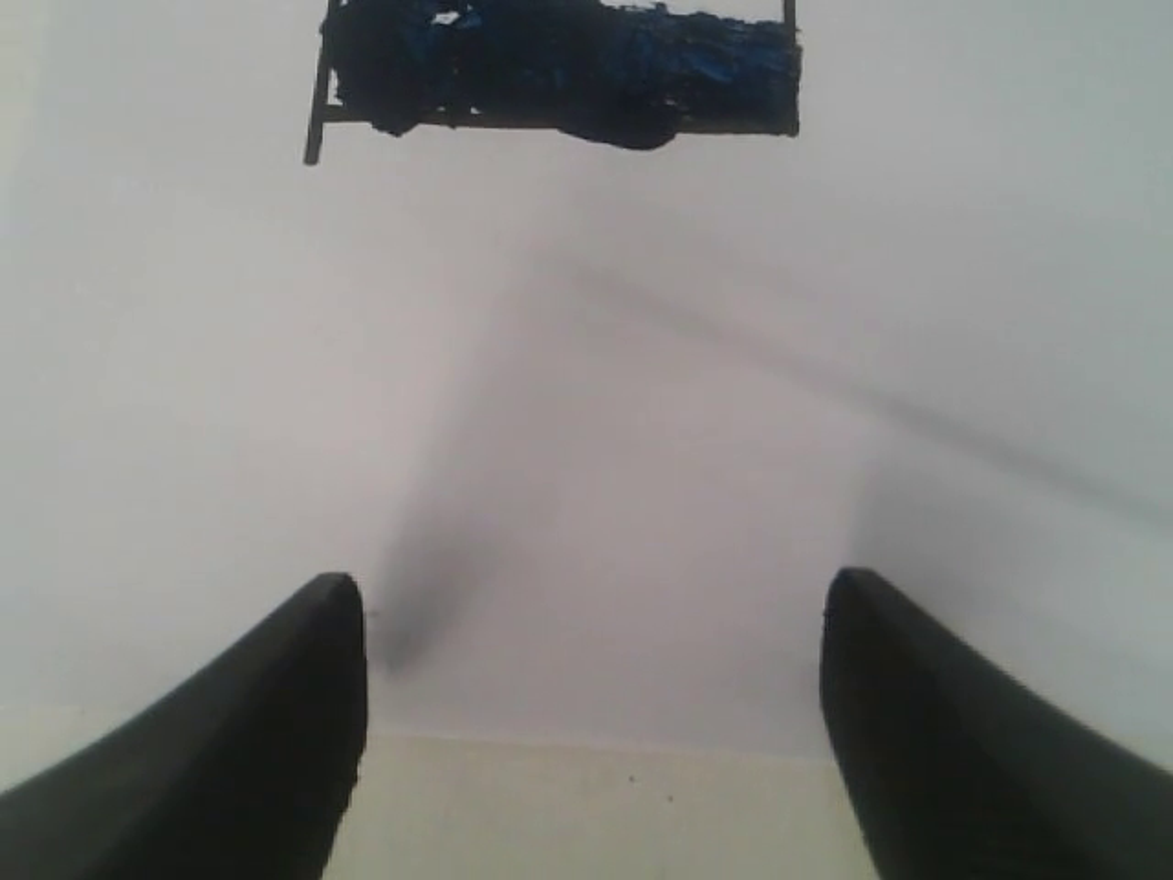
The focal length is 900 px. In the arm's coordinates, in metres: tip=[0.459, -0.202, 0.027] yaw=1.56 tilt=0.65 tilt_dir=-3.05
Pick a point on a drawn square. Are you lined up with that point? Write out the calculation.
Drawn square: at (559, 66)
Going straight down, the gripper lands at: (600, 642)
Offset right in the image ≈ -0.007 m
Offset up in the image ≈ 0.096 m
Image right, in the arm's axes = (cos(yaw), sin(yaw)) = (cos(1.56), sin(1.56)) = (0.011, 1.000)
Image up, in the arm's axes = (-sin(yaw), cos(yaw)) = (-1.000, 0.011)
Move = offset right · image right + offset up · image up = -0.007 · (0.011, 1.000) + 0.096 · (-1.000, 0.011) = (-0.096, -0.006) m
New position = tip + move = (0.459, -0.202) + (-0.096, -0.006) = (0.363, -0.208) m
Distance to move = √((-0.096)² + (-0.006)²) = 0.096 m
Lined up (within 0.02 m)? 0.096 ≥ 0.02, so no
